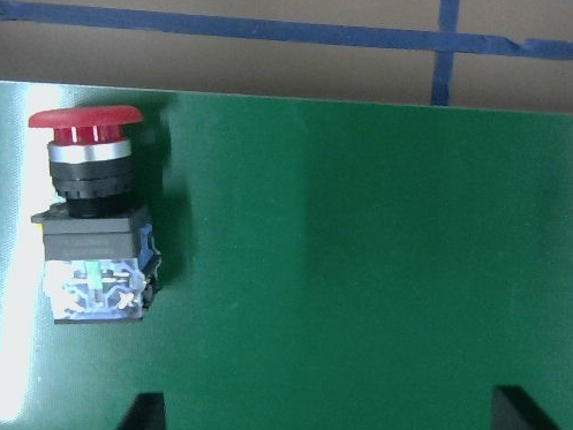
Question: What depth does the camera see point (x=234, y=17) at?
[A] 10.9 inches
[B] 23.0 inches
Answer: A

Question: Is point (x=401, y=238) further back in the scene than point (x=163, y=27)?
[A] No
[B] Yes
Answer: A

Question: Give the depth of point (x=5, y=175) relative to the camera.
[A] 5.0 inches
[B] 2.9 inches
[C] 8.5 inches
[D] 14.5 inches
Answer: C

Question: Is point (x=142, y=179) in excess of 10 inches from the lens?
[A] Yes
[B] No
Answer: B

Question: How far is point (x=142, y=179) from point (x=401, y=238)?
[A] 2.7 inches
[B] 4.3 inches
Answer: B

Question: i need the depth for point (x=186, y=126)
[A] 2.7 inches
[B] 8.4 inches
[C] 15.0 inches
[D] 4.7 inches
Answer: B

